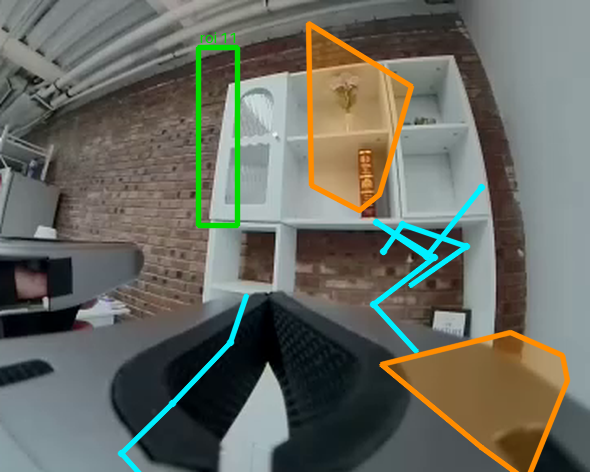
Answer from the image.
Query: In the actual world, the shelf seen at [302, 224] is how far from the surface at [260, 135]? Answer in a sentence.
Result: The shelf seen at [302, 224] and the surface at [260, 135] sit about 393 mm from each other.
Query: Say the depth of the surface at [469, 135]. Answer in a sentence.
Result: The z-distance from the camera to the surface at [469, 135] is 726 mm.
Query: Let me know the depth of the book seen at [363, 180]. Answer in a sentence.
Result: The book seen at [363, 180] lies at roughly 875 mm from the camera.
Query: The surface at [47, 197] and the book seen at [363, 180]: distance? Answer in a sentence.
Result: The 3D distance between the surface at [47, 197] and the book seen at [363, 180] comes to 2729 mm.
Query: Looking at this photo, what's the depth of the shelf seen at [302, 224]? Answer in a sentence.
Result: Seen from the camera, the shelf seen at [302, 224] lies at a depth of 902 mm.
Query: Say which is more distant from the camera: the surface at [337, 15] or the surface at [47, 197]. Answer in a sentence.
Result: Seen from the camera, of the surface at [337, 15] and the surface at [47, 197] the further one is the surface at [47, 197].
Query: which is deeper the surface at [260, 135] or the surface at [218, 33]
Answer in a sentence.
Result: Between the surface at [260, 135] and the surface at [218, 33], the one lying at greater depth is the surface at [218, 33].
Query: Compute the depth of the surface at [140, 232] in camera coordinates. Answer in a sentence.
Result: From where the picture was taken, the surface at [140, 232] is about 1451 mm away.
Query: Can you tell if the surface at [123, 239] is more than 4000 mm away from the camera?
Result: no
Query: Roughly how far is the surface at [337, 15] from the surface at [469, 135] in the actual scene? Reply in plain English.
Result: Straight-line distance, the surface at [337, 15] to the surface at [469, 135]: 1149 mm.
